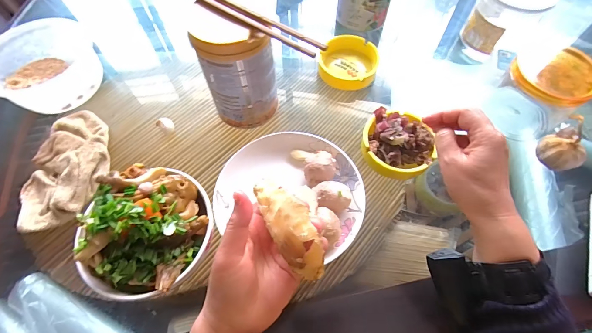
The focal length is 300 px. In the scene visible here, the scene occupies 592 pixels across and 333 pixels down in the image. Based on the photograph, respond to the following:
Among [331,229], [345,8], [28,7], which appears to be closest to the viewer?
[331,229]

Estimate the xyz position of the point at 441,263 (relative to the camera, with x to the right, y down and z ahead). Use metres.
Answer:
(0.148, 0.099, 0.306)

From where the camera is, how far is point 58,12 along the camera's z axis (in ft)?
2.007

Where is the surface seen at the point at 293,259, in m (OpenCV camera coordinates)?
(-0.002, 0.073, 0.239)

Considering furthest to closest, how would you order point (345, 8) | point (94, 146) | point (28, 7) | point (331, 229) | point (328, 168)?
point (28, 7)
point (345, 8)
point (94, 146)
point (328, 168)
point (331, 229)

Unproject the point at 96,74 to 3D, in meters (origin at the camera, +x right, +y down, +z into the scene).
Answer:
(-0.324, -0.150, 0.490)

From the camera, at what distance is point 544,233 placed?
45.4 centimetres

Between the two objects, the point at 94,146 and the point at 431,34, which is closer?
the point at 94,146

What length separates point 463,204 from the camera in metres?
0.305

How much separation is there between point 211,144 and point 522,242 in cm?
46.2

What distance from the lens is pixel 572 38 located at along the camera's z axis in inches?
43.00

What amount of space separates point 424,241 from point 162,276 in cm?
37.5

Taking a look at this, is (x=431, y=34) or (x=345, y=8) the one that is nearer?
(x=345, y=8)

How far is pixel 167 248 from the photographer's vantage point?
1.002 feet

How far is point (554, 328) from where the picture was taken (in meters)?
0.262

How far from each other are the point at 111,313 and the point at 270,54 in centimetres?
42.1

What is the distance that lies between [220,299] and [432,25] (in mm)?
709

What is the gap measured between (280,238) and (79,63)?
0.446 m

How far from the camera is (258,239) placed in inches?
11.21

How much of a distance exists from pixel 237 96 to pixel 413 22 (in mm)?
521

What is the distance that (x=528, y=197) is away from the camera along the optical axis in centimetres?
48.8

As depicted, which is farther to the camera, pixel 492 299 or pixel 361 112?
pixel 361 112

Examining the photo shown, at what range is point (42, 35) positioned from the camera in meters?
0.514
